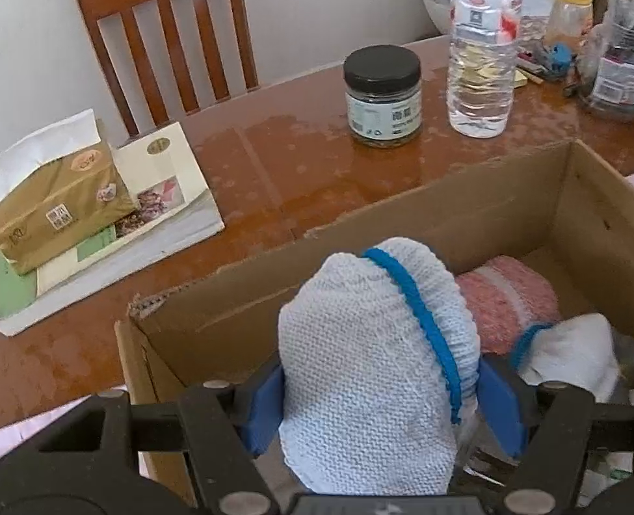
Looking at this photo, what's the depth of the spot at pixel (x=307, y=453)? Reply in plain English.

The distance from the camera to the spot at pixel (x=307, y=453) is 131 mm.

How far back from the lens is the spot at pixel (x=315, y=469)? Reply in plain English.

The spot at pixel (x=315, y=469) has a depth from the camera of 130 mm.

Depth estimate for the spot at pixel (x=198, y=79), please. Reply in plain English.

Along the camera's viewing axis, the spot at pixel (x=198, y=79) is 1120 mm out.

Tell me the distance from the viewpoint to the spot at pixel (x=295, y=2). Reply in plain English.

The scene depth at the spot at pixel (x=295, y=2) is 1106 mm.

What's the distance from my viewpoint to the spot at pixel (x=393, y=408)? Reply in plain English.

The depth of the spot at pixel (x=393, y=408) is 128 mm.

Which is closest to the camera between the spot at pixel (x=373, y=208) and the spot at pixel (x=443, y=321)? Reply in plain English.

In this photo, of the spot at pixel (x=373, y=208) and the spot at pixel (x=443, y=321), the one closer to the camera is the spot at pixel (x=443, y=321).

